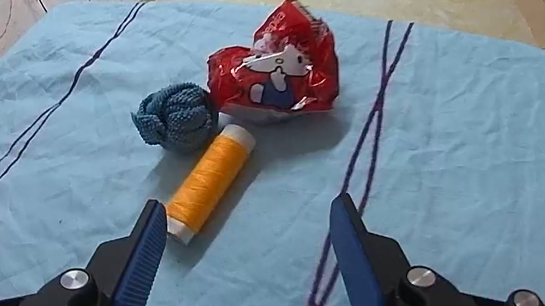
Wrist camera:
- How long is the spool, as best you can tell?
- 5.7 centimeters.
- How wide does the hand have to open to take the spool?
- 1.8 centimeters.
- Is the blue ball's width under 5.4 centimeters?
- Yes.
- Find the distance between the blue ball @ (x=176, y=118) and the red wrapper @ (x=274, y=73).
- 4.9 centimeters.
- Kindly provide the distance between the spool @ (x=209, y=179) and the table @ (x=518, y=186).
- 13.9 centimeters.
